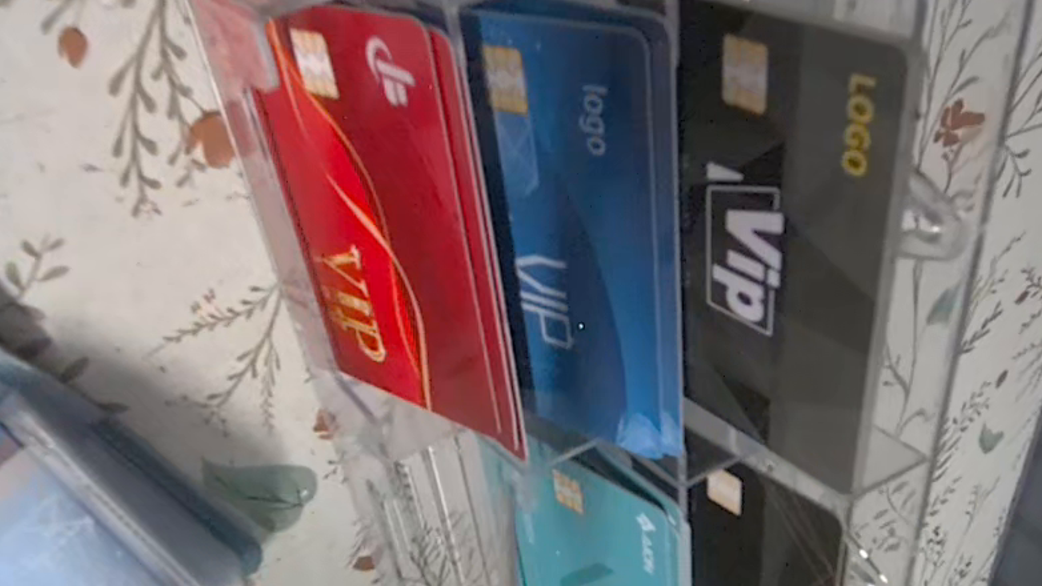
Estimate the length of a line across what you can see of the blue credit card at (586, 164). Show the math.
True size ≈ 8.6 cm
Edges: (563, 0), (627, 449)
Size in the image = √((627 - 563)² + (449 - 0)²) = 454 px
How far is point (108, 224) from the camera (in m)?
0.179
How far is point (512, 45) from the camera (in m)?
0.145
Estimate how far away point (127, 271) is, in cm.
18.6
